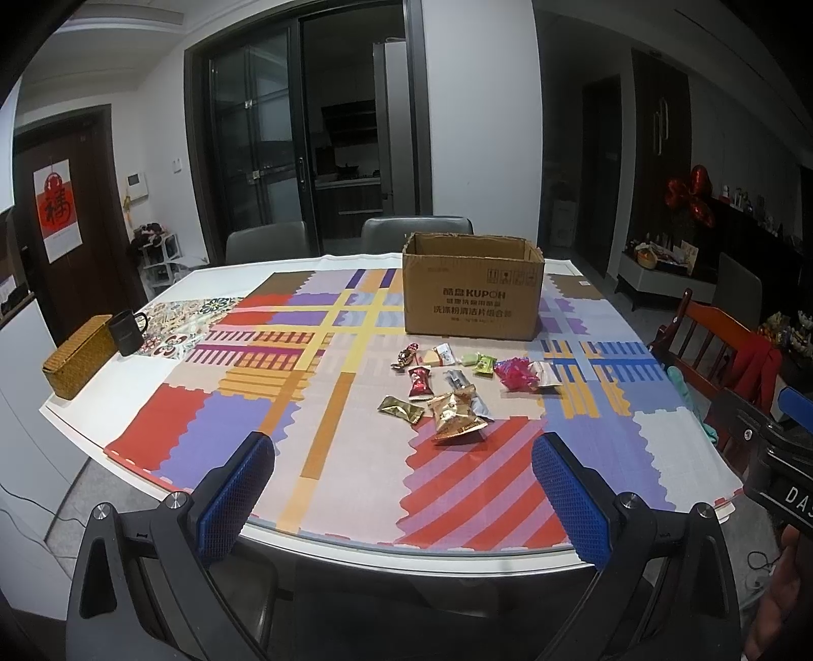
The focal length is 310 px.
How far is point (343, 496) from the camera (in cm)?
31.0
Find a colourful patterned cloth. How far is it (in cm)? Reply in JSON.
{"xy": [315, 387], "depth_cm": 46.2}
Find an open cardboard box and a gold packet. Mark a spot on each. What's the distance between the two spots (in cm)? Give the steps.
Open cardboard box: pixel (473, 293), depth ≈ 49.5 cm
Gold packet: pixel (455, 418), depth ≈ 35.5 cm
Offset in the image plane ≈ 17.9 cm
Depth offset = 49.5 − 35.5 = 14.0 cm
Total distance = √(offset in the image plane² + depth offset²) = √(17.9² + 14.0²) = 22.7 cm
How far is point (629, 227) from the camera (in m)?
2.018
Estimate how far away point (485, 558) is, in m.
0.241
